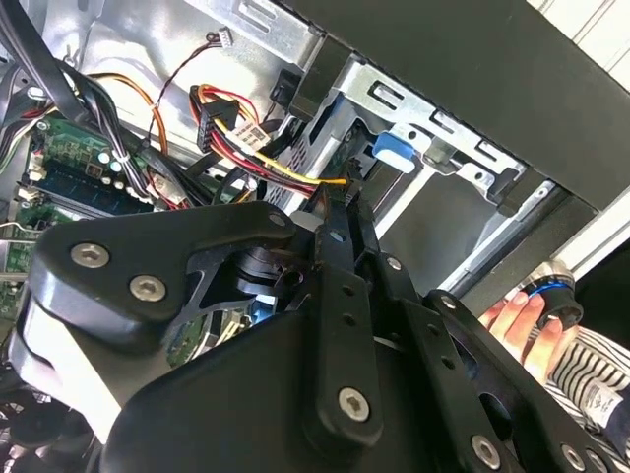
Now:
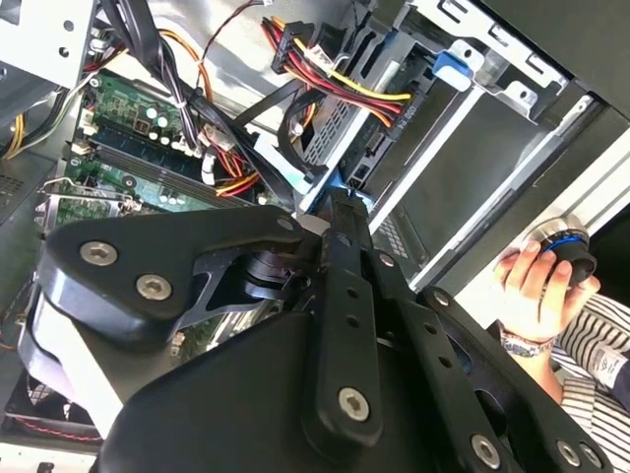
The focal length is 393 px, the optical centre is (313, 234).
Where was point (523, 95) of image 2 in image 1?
[478, 176]
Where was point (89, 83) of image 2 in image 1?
[36, 126]
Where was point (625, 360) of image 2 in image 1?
[620, 399]
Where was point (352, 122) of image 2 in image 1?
[294, 194]
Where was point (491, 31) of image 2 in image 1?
[433, 117]
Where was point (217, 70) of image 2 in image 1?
[177, 112]
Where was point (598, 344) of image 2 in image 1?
[592, 380]
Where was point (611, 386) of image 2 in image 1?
[604, 425]
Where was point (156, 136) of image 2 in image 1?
[109, 181]
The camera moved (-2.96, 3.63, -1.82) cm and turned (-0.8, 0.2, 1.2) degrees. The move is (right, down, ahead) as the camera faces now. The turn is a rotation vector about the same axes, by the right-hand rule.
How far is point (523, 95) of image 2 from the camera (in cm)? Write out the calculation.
Match in image 1: (478, 176)
Lens distortion: small
Corrected for the turn = (478, 176) rotated by (0.8, -0.2, -1.2) degrees = (475, 167)
Parallax in y = 167 − 95 = 72 px
Pixels from centre = 167 − 234 = -67 px
Depth = (focal length × move down − pixels from centre × move ahead) / parallax = (393 × 3.63 − (-67) × (-1.82)) / 72 = (1426.59 − 121.94) / 72 = 1304.65 / 72 = 18.1 cm
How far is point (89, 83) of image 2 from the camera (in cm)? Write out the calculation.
Match in image 1: (36, 126)
Lens distortion: small
Corrected for the turn = (36, 126) rotated by (0.8, -0.2, -1.2) degrees = (31, 126)
Parallax in x = 31 − 89 = -58 px
Pixels from centre = 31 − 313 = -282 px
Depth = (focal length × move right − pixels from centre × move ahead) / parallax = (393 × (-2.96) − (-282) × (-1.82)) / (-58) = (-1163.28 − 513.24) / (-58) = -1676.52 / (-58) = 28.9 cm
